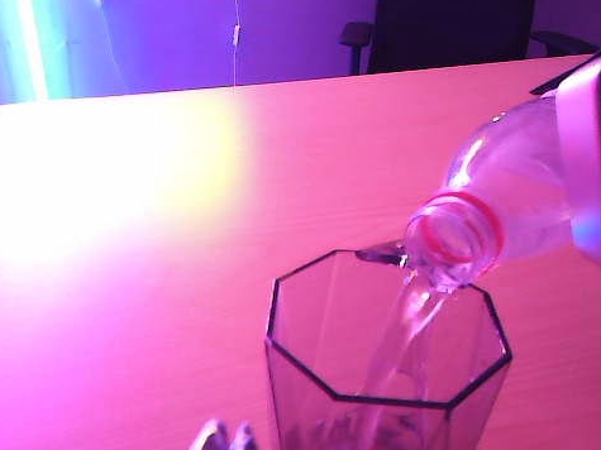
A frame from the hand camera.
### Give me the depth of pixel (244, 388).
30.1 cm.

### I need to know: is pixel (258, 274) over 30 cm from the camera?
Yes.

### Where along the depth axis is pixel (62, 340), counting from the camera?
32.8 cm.

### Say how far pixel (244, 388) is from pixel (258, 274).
10.2 cm.

